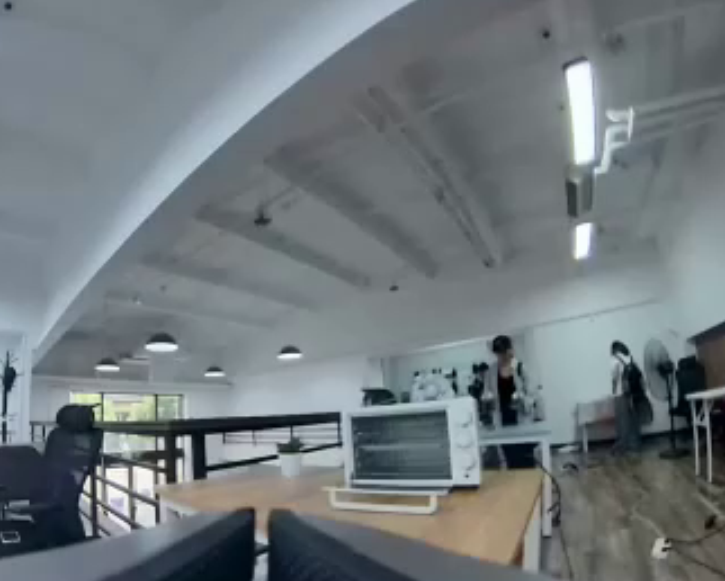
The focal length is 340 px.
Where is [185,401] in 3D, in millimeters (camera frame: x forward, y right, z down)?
(6513, -3859, 2455)

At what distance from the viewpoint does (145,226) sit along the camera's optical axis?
1.747 m

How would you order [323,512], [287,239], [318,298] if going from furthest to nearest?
[318,298] > [287,239] > [323,512]

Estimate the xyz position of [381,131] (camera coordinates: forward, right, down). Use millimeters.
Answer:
(3205, 223, -1498)

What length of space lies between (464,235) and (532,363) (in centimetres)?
263.2

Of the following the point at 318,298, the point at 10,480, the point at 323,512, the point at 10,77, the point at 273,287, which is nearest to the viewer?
the point at 323,512

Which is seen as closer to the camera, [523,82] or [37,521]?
[37,521]

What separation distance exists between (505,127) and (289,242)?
3.426 metres

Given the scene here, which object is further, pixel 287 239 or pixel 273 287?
pixel 273 287

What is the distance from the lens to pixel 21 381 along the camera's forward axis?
3.258 metres

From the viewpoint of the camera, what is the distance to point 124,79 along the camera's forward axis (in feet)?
7.121

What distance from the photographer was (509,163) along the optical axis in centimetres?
410.0

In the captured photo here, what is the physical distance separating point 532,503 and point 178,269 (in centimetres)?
576.4

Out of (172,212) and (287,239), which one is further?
(287,239)

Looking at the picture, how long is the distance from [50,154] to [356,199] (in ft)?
12.220

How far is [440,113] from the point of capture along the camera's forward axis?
3.275 m

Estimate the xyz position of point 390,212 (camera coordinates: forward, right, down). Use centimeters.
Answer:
(507.8, 42.5, -112.9)

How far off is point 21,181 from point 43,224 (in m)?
1.017

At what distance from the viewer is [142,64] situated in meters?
2.114

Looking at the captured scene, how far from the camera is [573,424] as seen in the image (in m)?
5.382

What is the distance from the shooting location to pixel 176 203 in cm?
164.0

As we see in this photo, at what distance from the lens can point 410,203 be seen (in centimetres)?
489.2

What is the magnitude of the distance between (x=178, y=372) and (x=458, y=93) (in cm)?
669.1
